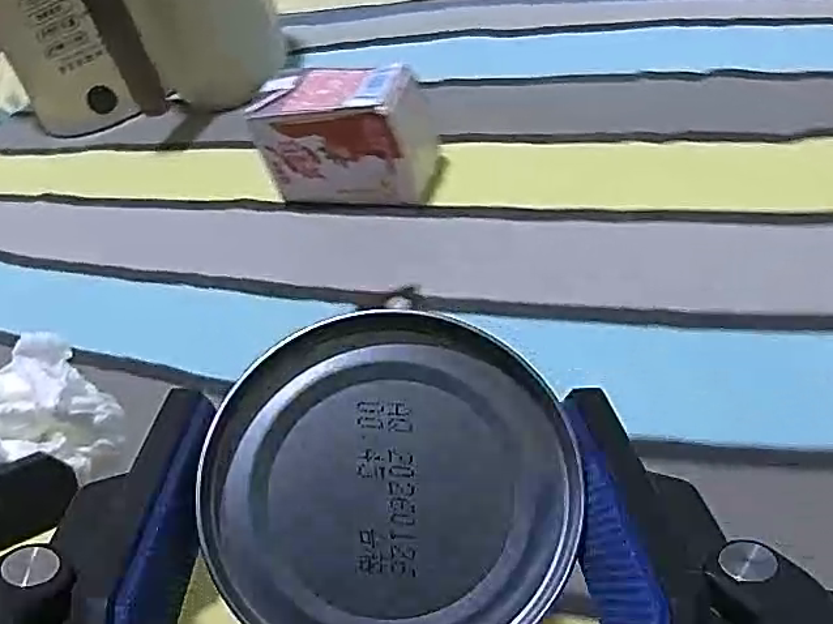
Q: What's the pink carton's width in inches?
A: 3.0
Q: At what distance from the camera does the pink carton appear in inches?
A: 12.9
